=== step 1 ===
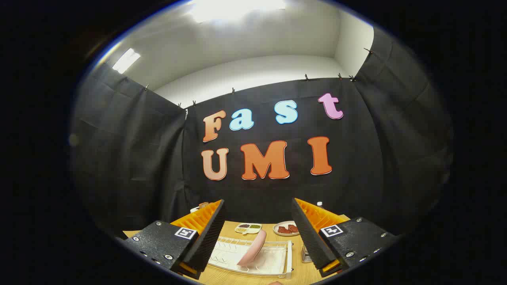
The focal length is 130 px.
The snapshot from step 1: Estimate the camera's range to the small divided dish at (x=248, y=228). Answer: Approx. 25.4 inches.
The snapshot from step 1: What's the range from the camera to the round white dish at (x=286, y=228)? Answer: Approx. 23.8 inches.
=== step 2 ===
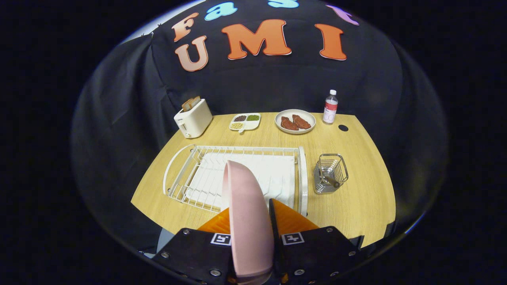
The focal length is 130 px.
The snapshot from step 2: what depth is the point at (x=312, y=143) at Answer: Approx. 19.0 inches.
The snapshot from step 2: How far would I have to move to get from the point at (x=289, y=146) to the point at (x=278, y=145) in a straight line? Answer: Approx. 1.8 inches.
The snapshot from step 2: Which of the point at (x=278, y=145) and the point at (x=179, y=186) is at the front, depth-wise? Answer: The point at (x=179, y=186).
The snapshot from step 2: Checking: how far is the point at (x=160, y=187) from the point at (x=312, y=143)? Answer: Approx. 25.3 inches.
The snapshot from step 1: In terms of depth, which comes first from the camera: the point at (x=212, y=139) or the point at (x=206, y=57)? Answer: The point at (x=212, y=139).
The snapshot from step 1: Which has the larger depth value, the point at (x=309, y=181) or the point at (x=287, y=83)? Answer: The point at (x=287, y=83).
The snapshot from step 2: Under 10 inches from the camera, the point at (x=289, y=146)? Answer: No.
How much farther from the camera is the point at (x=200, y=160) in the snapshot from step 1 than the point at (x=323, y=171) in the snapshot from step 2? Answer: 27.8 inches.
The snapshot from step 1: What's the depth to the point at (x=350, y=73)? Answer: Approx. 38.3 inches.
